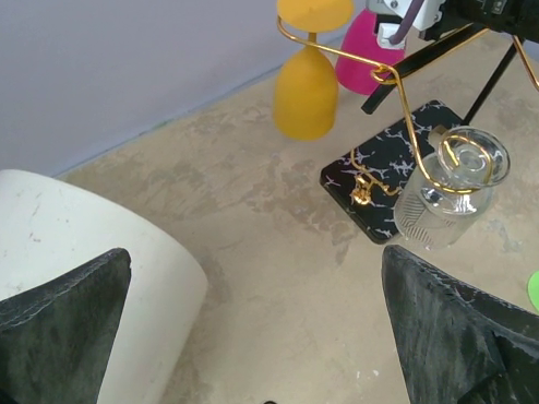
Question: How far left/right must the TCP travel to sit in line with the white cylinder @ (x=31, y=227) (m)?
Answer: Probably 0.176 m to the left.

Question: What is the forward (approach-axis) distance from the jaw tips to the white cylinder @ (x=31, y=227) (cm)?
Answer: 10.9 cm.

